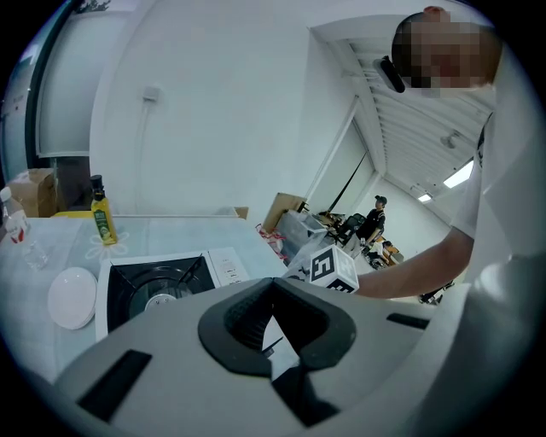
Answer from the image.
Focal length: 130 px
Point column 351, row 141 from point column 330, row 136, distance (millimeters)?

approx. 1034mm

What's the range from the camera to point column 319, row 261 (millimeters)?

approx. 231mm

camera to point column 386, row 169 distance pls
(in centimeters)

approx. 344.1cm

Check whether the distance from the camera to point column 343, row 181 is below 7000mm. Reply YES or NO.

YES

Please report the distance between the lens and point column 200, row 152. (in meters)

approx. 0.803m

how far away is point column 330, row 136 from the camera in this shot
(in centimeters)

approx. 145.4cm

